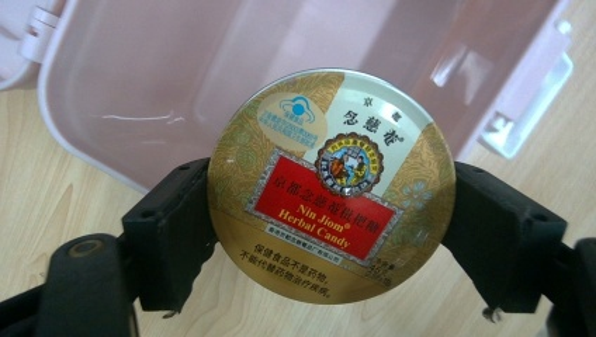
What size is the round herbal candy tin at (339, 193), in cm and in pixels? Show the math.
True span ≈ 6.8 cm
Endpoints: (230, 121), (430, 254)
Span in the image = √((430 − 230)² + (254 − 121)²) = 240 px
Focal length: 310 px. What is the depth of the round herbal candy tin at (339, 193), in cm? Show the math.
Depth = focal length × true span ÷ span in the image = 310 × 6.8 ÷ 240 = 8.8 cm
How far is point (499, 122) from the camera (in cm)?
10.7
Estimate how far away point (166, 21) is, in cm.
17.0
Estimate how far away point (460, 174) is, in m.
0.086
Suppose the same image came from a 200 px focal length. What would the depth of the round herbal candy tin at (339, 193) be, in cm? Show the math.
Depth = focal length × true span ÷ span in the image = 200 × 6.8 ÷ 240 = 5.7 cm
